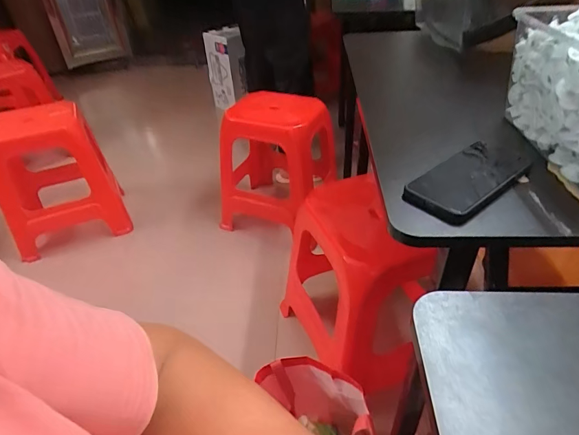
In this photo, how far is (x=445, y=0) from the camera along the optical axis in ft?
3.19

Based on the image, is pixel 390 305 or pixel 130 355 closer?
pixel 130 355

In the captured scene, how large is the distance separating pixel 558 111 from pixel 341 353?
0.66 metres

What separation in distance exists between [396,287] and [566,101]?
428 mm

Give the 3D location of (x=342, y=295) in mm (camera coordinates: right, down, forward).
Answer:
(117, 171, 880)

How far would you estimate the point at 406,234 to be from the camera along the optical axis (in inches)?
16.27

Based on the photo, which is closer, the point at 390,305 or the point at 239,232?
the point at 390,305

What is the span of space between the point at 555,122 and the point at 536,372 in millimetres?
345

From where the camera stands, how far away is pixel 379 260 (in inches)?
30.19

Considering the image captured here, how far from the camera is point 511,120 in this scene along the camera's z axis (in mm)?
621

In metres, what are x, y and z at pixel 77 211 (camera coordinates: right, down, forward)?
(-0.794, -0.022, 1.498)

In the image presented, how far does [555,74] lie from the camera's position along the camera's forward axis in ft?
1.59

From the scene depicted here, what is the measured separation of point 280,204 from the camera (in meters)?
1.49

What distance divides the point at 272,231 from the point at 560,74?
3.880 feet

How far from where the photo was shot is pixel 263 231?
158.8 cm

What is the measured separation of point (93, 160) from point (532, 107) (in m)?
1.46

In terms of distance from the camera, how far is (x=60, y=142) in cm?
140.8

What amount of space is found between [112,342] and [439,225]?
1.063 ft

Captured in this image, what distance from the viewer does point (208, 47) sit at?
217.3 centimetres

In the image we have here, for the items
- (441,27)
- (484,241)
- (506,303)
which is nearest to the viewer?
(506,303)

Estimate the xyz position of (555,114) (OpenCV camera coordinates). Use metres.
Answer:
(0.328, -0.126, 0.492)

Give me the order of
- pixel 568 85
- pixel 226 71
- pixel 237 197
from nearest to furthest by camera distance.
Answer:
pixel 568 85
pixel 237 197
pixel 226 71
